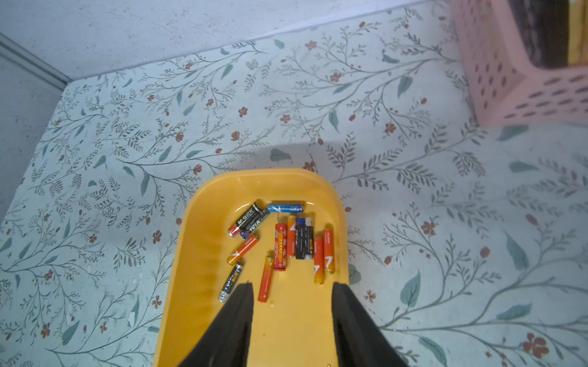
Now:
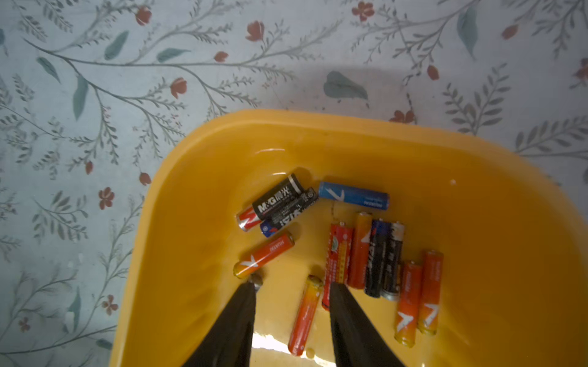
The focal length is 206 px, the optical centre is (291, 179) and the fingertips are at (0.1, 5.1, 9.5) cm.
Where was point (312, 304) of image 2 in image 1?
[268, 270]
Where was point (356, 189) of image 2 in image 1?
[287, 204]
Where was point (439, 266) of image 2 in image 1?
[329, 235]
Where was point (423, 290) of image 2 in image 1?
[324, 250]
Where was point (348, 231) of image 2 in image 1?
[283, 225]
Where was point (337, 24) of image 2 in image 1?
[273, 126]
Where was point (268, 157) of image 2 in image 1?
[242, 195]
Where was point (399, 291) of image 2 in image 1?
[312, 253]
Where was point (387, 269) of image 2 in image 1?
[304, 242]
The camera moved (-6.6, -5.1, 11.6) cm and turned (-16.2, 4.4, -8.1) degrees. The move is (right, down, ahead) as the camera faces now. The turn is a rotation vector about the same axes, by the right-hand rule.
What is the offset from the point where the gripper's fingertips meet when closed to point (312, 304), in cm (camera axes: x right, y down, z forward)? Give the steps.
Match in image 1: (268, 270)
Lens distortion: small
With the camera's turn undone = (268, 270) rotated by (16.2, -4.4, 8.1) degrees = (246, 203)
Parallax in y = 203 - 304 = -101 px
Pixels from centre = 203 - 179 = 24 px
Depth = (focal length * move down - pixels from centre * move ahead) / parallax = (206 * (-5.1) - 24 * 11.6) / (-101) = (-1050.6 - 278.4) / (-101) = -1329 / (-101) = 13.2 cm
Right of the camera: about 1.3 cm
Down from the camera: about 7.5 cm
Offset = (right, down, depth) - fingertips = (1.3, 7.5, 13.2) - (0.1, 5.1, 9.5) = (1.2, 2.4, 3.7) cm
Between the fingers? no
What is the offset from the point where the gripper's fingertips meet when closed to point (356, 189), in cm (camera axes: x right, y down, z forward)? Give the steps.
Match in image 1: (287, 204)
Lens distortion: small
With the camera's turn undone = (287, 204) rotated by (16.2, -4.4, 8.1) degrees = (272, 144)
Parallax in x = 272 - 356 = -84 px
Pixels from centre = 272 - 291 = -19 px
Depth = (focal length * move right - pixels from centre * move ahead) / parallax = (206 * (-6.6) - (-19) * 11.6) / (-84) = (-1359.6 - (-220.4)) / (-84) = -1139.2 / (-84) = 13.6 cm
Right of the camera = (x - centre x) * depth / focal length = (356 - 291) * 13.6 / 206 = 4.3 cm
Down from the camera = (y - centre y) * depth / focal length = (189 - 179) * 13.6 / 206 = 0.7 cm
Offset = (right, down, depth) - fingertips = (4.3, 0.7, 13.6) - (0.1, 5.1, 9.5) = (4.2, -4.4, 4.1) cm
Between the fingers? no
